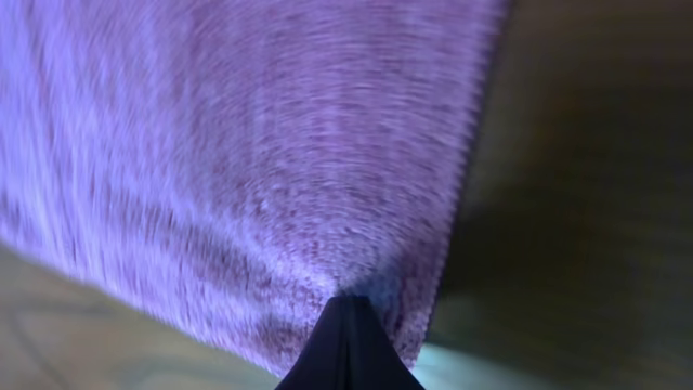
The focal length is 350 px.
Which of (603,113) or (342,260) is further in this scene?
(342,260)

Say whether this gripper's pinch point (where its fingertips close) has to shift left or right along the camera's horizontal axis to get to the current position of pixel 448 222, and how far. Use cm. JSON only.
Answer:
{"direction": "right", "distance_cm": 2.4}

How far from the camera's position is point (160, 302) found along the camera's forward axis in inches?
5.06

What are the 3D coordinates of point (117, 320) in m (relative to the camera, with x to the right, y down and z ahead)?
(-0.094, 0.053, 0.145)

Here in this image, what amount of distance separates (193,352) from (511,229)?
0.120 m

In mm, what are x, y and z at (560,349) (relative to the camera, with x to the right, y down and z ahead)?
(49, 35, 78)

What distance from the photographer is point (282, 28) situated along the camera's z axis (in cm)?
8.3

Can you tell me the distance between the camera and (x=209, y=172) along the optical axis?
0.104 meters

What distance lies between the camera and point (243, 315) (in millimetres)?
114

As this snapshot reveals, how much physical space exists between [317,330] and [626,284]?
63 mm

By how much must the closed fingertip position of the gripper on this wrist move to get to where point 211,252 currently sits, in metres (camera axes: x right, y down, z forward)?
(-0.042, -0.016, 0.017)

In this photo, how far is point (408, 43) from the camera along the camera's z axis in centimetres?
7.4

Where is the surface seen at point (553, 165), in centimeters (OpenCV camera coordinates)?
(4.2, -0.6, 6.9)

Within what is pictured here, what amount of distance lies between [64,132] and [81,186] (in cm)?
2.0

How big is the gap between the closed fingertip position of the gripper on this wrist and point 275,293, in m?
0.024

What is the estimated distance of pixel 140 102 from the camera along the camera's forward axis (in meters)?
0.107

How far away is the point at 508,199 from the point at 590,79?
0.087ft

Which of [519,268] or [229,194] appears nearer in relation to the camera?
[519,268]

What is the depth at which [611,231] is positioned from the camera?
68 millimetres

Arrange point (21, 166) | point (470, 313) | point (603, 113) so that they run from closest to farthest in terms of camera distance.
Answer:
point (603, 113) → point (470, 313) → point (21, 166)

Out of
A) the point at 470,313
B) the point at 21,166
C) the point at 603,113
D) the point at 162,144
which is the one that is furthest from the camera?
the point at 21,166

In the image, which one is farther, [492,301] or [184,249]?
[184,249]

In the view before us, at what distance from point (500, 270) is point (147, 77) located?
0.357 ft

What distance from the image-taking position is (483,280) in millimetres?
81

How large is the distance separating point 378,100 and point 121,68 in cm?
8.1

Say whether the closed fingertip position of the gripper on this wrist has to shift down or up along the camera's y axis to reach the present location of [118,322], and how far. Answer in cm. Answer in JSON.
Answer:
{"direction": "down", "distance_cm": 1.9}

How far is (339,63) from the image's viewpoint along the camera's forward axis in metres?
0.081
